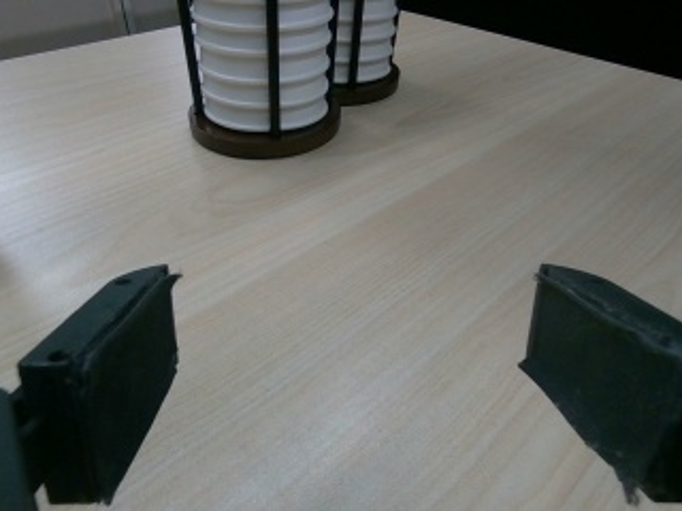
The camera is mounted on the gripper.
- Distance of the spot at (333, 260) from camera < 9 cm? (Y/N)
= N.
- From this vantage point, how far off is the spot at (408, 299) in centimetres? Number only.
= 20.3
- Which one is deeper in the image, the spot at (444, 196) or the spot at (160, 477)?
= spot at (444, 196)
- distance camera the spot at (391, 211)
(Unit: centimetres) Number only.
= 25.4
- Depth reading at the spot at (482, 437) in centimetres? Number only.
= 15.5
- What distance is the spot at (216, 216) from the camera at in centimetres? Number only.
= 24.2
